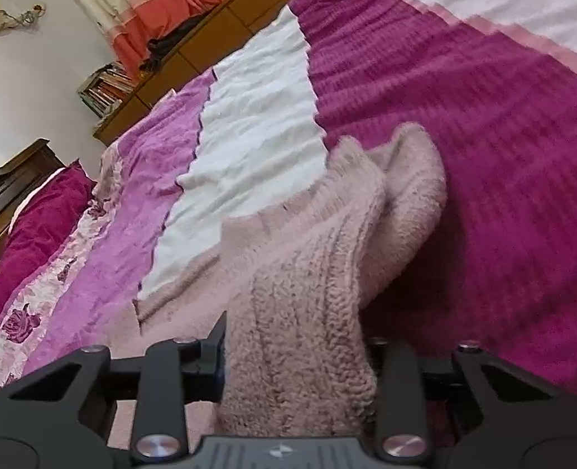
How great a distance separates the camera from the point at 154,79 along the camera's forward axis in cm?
232.5

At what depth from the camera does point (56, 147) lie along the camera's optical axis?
219.2 centimetres

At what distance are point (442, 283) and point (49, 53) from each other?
328.3 cm

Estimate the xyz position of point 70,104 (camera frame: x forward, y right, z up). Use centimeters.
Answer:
(248.8, -149.9, 88.1)

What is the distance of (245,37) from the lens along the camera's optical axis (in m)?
2.170

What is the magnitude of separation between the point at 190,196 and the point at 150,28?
85.06 inches

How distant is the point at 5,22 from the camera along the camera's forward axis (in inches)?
82.94

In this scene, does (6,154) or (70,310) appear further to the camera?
(6,154)

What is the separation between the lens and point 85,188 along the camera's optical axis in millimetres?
1412

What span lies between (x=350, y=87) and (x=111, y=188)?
3.708 feet

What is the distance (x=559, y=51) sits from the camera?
19.8 centimetres

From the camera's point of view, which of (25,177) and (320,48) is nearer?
(320,48)

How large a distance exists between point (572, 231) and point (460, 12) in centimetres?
32.4

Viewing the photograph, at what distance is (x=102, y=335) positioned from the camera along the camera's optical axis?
468mm

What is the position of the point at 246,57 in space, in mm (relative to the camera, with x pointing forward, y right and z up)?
(951, -102, 429)

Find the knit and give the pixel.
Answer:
(301,321)

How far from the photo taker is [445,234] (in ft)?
0.635
